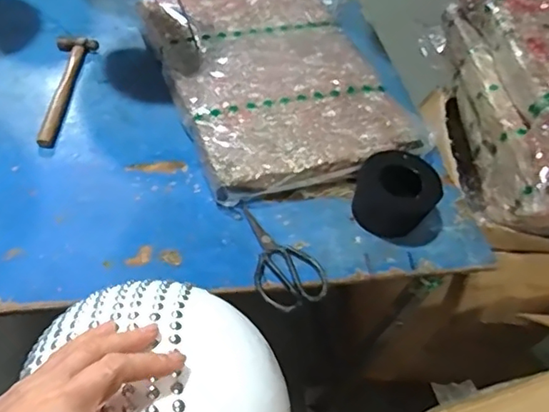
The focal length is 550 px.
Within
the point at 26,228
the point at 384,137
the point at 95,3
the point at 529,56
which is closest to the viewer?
the point at 26,228

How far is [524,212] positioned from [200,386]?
73.6 cm

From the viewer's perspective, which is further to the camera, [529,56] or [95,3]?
[95,3]

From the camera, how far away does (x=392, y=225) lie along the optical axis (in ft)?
2.805

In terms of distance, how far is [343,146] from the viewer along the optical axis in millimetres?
912

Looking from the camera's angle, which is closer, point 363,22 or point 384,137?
point 384,137

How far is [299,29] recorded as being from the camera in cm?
111.0

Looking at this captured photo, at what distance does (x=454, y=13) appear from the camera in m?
1.226

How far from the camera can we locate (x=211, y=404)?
317 millimetres

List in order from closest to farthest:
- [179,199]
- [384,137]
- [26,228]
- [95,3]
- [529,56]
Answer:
[26,228], [179,199], [384,137], [529,56], [95,3]

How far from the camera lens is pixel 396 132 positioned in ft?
3.124

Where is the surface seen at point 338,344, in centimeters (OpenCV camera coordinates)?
(15.1, 33.3, 133.0)

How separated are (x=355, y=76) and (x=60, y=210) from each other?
1.860 ft

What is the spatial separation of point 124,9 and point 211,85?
1.112 feet

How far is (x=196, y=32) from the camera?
1.056 meters

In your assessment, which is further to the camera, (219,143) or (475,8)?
(475,8)

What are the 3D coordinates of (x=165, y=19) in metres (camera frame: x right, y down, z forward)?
(-0.211, -0.354, 1.082)

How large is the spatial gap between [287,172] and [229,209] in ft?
0.340

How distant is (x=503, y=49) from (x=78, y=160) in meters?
0.762

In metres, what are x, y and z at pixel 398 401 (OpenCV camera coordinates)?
(0.294, 0.470, 1.336)

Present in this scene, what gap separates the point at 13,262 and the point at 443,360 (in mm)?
1073

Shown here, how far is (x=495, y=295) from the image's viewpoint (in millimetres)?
1058

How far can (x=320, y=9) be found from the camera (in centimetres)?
118.1
